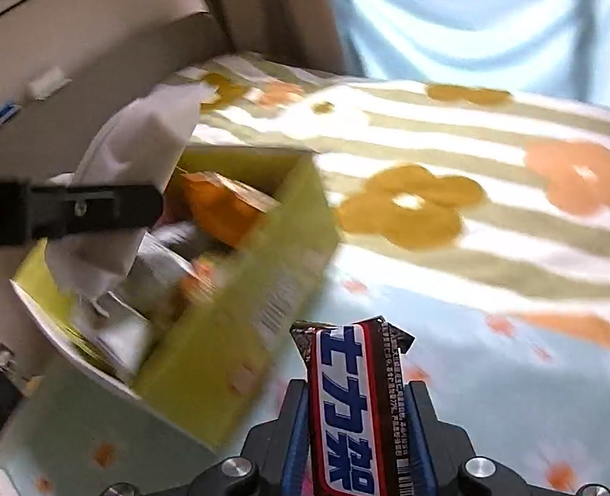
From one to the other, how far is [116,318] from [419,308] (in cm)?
26.7

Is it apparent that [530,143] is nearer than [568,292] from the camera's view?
No

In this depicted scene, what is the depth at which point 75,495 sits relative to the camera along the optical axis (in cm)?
28.5

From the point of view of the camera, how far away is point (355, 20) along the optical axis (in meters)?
1.384

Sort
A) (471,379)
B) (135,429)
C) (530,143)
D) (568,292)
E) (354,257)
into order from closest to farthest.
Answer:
(471,379) < (135,429) < (568,292) < (354,257) < (530,143)

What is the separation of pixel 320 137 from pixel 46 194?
97.5cm

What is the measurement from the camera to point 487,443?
240 mm

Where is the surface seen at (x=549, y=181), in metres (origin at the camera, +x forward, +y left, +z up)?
(0.688, -0.495, 0.151)

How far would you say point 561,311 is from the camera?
468 millimetres

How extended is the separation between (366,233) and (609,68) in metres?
1.090

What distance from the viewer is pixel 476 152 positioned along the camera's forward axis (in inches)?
31.98

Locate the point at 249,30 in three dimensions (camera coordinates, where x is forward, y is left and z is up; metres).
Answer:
(1.477, 0.257, 0.923)

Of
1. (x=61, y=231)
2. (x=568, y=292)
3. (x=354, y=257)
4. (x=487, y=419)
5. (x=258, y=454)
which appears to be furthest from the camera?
(x=354, y=257)

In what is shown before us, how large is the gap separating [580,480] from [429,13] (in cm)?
146.3

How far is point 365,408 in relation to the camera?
101 mm

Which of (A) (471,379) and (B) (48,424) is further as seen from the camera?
(B) (48,424)

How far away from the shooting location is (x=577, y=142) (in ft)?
2.455

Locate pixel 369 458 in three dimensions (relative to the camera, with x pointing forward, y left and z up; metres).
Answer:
(0.094, -0.016, -0.056)

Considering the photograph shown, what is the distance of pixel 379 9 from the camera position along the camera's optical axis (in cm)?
129.3

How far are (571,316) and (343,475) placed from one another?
50.8cm

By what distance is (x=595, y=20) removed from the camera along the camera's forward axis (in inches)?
33.36

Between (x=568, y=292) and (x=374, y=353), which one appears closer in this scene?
(x=374, y=353)

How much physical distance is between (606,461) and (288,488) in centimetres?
27.7
